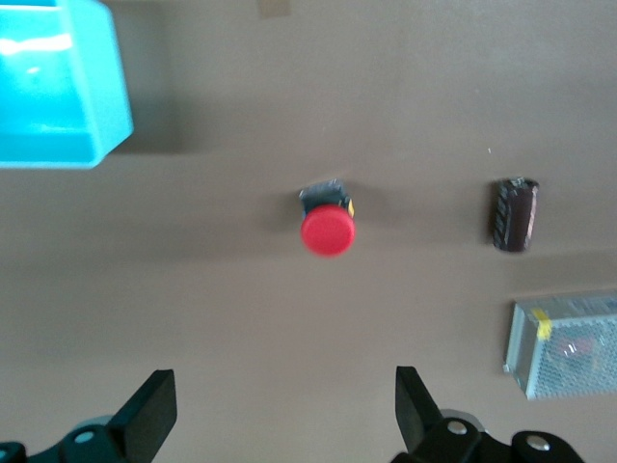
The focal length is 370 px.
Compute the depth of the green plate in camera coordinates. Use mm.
Not in frame
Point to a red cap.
(327,230)
